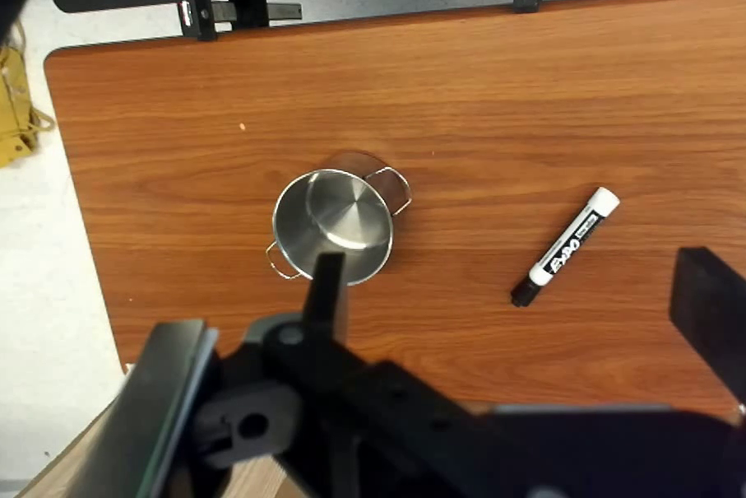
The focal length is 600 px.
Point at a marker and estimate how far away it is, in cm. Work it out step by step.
Position in the image: (603, 202)
Edge pixels: (513, 303), (612, 192)
Size in the image = sqrt((612 - 513)^2 + (303 - 192)^2) = 149 px
Physical size ≈ 12.5 cm
Distance from the camera = focal length * physical size / size in the image = 600 * 12.5 / 149 = 50.3 cm
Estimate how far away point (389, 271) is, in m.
0.537
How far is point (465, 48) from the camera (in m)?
0.463
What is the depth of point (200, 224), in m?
0.564
